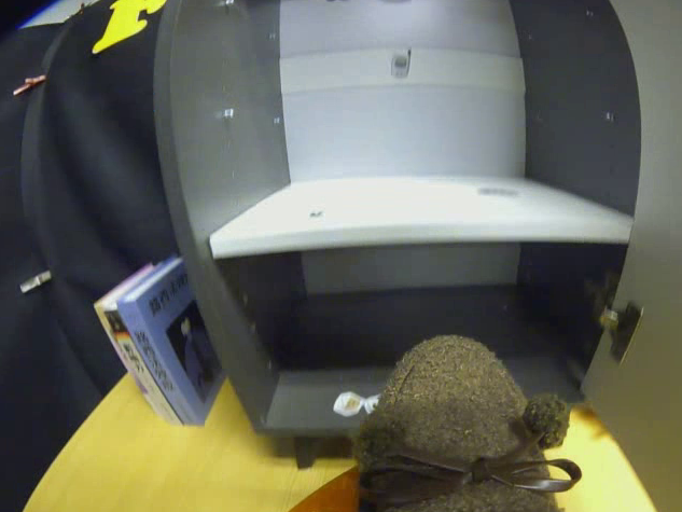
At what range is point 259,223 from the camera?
0.876 ft

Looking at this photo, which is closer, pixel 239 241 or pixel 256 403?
pixel 239 241

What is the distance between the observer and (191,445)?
403 mm

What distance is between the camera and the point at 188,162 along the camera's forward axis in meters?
0.219

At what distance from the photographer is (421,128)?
45.3cm

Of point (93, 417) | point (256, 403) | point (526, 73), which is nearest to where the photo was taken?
point (256, 403)

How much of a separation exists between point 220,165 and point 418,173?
11.59 inches

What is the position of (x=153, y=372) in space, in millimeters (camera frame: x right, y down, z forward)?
(-260, 163, 406)

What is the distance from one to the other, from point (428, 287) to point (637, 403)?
383 millimetres

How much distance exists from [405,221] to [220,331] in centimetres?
16.4

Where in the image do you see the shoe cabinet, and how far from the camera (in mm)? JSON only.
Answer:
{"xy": [420, 218], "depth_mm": 240}

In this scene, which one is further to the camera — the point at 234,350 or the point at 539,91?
the point at 539,91

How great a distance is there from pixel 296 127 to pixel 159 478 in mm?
581

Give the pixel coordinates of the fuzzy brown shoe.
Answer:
(461, 448)

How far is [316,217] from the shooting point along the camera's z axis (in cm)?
26.6

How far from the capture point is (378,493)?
8.7cm

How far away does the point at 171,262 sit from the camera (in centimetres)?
46.6

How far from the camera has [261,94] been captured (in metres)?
0.369

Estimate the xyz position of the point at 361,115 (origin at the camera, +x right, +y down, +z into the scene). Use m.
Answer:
(0.021, -0.225, 0.455)
